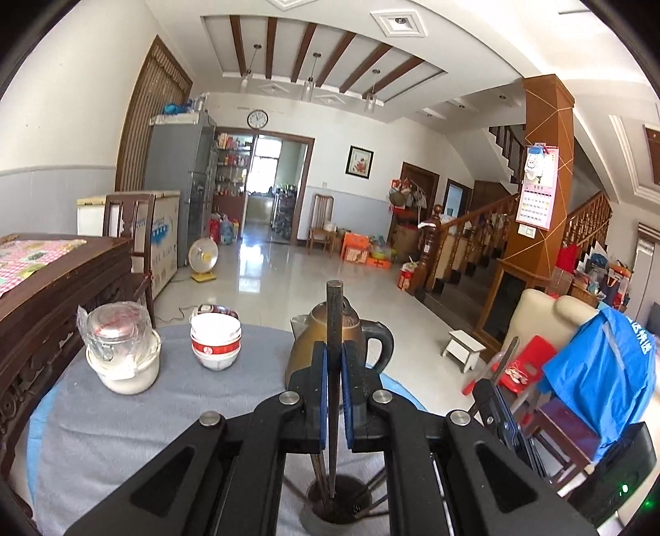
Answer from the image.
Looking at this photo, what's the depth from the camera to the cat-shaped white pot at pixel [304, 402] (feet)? I don't see a cat-shaped white pot.
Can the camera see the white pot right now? Yes
